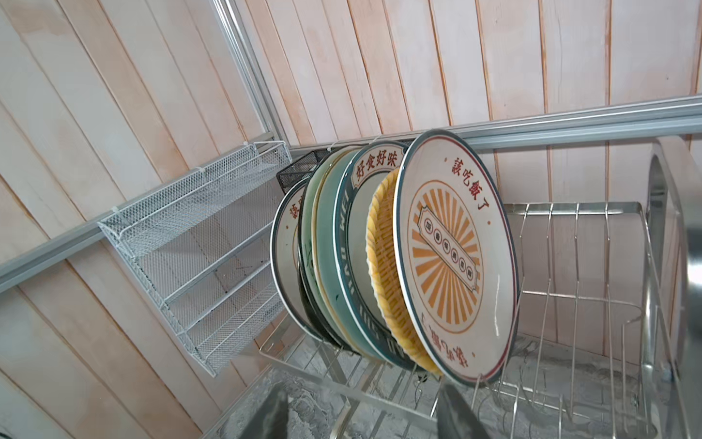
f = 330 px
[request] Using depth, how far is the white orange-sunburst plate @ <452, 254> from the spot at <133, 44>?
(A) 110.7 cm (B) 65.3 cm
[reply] B
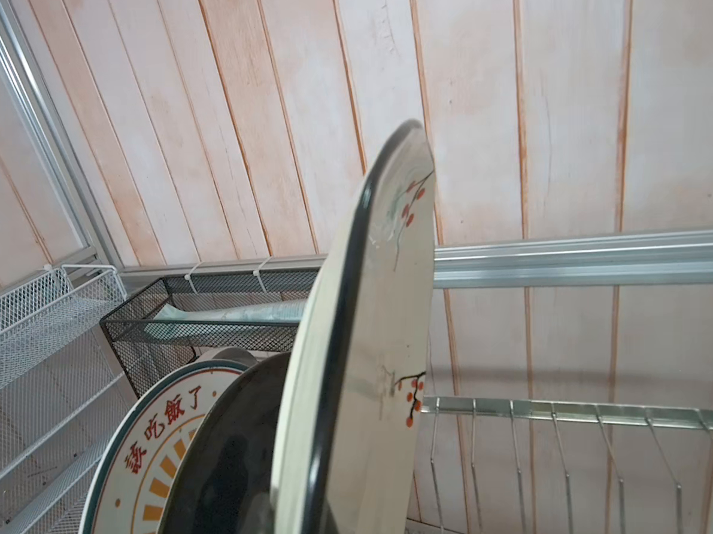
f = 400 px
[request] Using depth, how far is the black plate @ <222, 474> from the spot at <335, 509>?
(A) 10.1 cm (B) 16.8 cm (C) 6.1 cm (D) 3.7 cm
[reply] A
